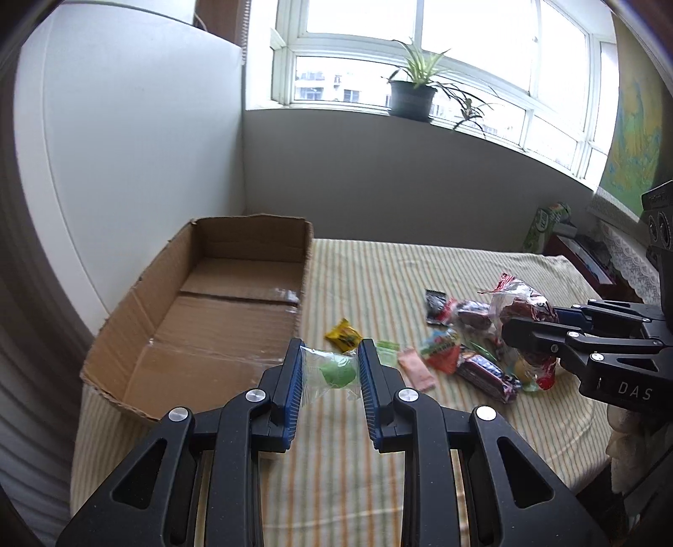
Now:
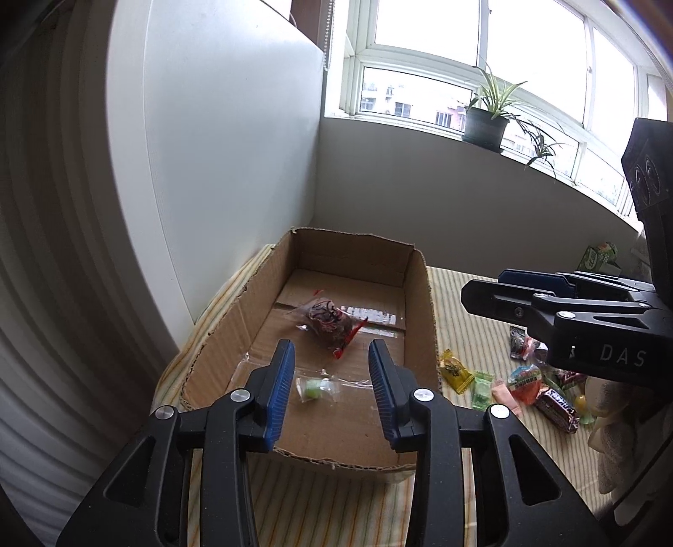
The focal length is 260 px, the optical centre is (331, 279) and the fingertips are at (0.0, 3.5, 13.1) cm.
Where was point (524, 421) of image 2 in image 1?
[442, 392]
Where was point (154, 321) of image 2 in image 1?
[70, 313]
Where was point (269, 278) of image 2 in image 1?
[169, 268]
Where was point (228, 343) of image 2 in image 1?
[126, 328]
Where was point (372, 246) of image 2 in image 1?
[266, 226]
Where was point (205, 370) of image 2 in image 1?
[105, 352]
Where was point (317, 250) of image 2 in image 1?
[218, 238]
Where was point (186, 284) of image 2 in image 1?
[97, 278]
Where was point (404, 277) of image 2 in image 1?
[303, 252]
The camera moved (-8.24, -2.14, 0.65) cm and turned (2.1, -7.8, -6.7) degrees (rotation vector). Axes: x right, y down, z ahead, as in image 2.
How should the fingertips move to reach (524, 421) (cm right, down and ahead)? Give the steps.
Same point in image 1: (442, 392)
Lens distortion: too large to triangulate
Depth by eye ≈ 18.0 cm
Right of the camera ≈ 19.8 cm
Down from the camera ≈ 14.5 cm
From the fingertips = (right, down, depth) - fingertips = (19.8, 14.5, 18.0) - (0.0, 3.5, 13.1) = (19.8, 11.0, 4.9) cm
Between the fingers? no
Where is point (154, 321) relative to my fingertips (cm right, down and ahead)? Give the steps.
Same point in image 1: (70, 313)
Lens distortion: too large to triangulate
Depth by eye ≈ 18.6 cm
Right of the camera ≈ -15.5 cm
Down from the camera ≈ 3.6 cm
From the fingertips = (right, down, depth) - fingertips = (-15.5, 3.6, 18.6) - (0.0, 3.5, 13.1) = (-15.5, 0.1, 5.5) cm
Between the fingers? no
